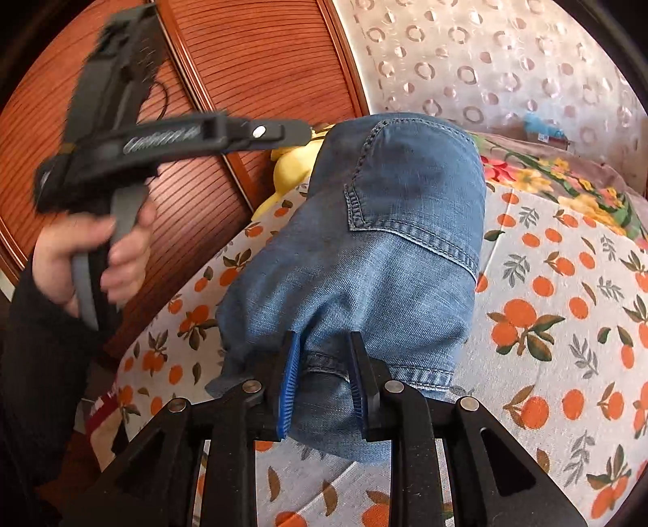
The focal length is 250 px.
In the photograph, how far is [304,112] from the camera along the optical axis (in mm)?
814

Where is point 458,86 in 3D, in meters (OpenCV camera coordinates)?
(0.942, -1.334, 1.251)

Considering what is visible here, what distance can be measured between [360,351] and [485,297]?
0.142m

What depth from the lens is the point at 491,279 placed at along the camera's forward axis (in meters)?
0.189

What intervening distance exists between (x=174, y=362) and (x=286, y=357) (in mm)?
214

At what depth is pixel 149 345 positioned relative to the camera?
0.886 ft

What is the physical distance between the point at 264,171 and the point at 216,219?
220 millimetres

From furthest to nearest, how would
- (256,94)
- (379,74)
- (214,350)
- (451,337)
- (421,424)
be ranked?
(379,74)
(256,94)
(214,350)
(451,337)
(421,424)

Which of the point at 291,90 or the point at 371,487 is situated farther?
the point at 291,90

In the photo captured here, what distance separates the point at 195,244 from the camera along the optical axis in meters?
0.707

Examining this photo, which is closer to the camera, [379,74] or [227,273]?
[227,273]

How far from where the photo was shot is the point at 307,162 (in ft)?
2.152

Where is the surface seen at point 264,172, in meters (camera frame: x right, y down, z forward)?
(-0.196, -0.339, 0.780)

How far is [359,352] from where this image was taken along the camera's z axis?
0.326ft

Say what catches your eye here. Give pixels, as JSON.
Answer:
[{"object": "orange-print sheet", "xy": [567, 324]}]

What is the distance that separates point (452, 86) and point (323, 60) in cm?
113.9

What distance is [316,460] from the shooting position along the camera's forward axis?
14.2 cm

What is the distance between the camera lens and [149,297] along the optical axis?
628 millimetres
